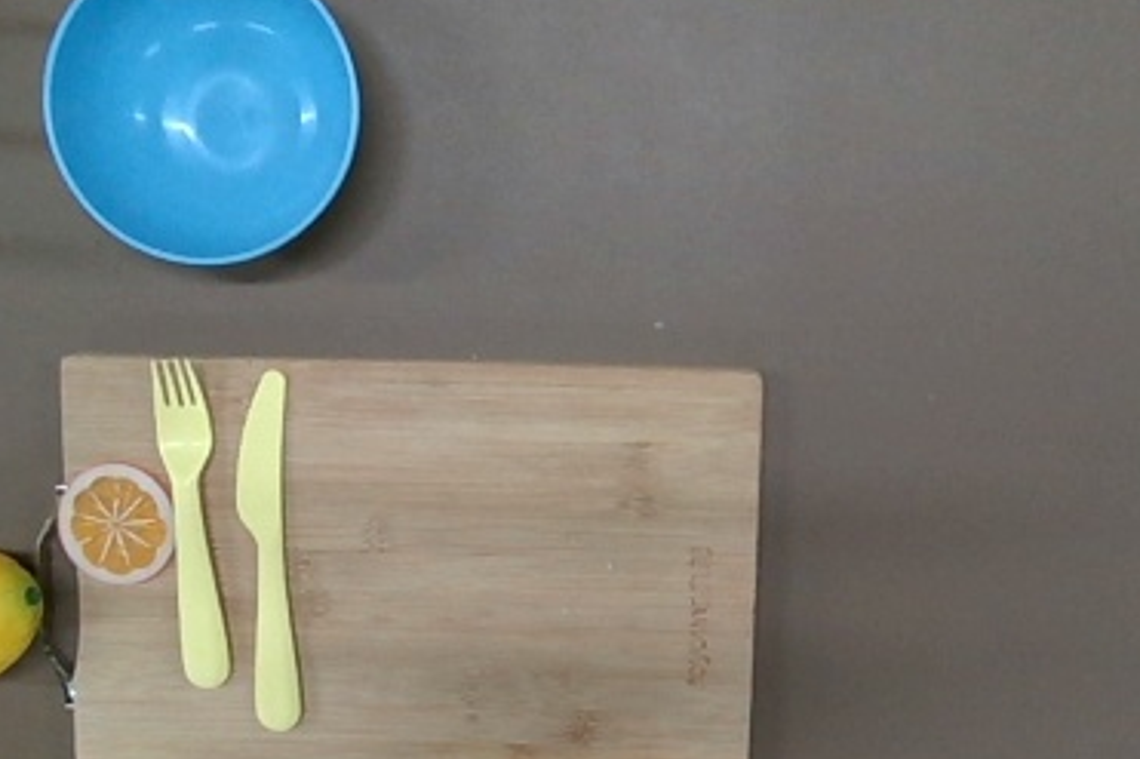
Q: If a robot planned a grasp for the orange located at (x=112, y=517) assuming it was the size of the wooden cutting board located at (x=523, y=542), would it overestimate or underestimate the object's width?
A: overestimate
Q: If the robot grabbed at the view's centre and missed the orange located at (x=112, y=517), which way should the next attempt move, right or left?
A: left
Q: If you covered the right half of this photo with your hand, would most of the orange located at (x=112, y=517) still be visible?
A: yes
